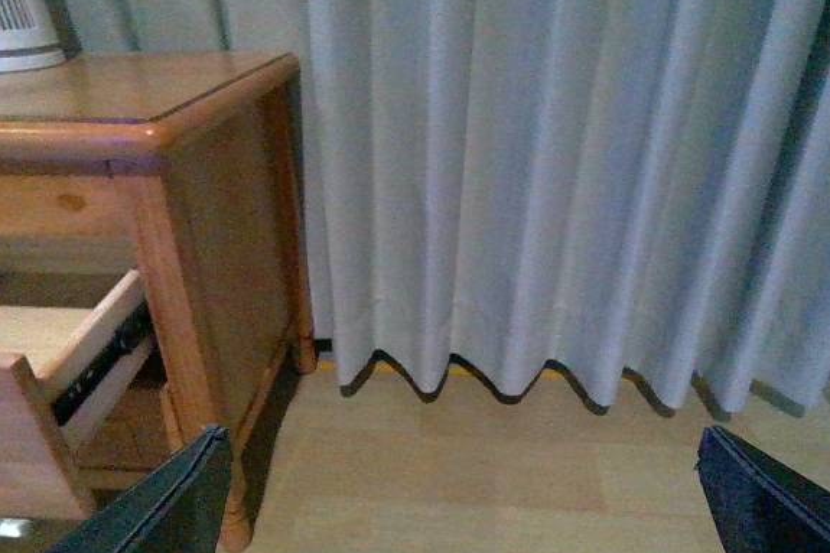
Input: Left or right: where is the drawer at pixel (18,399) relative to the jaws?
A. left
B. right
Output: A
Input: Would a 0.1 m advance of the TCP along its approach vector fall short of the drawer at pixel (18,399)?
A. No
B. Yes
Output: B
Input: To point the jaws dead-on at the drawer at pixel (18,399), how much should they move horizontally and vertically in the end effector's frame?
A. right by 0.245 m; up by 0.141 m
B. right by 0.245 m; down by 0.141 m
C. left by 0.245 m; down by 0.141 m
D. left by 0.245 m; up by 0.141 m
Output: C
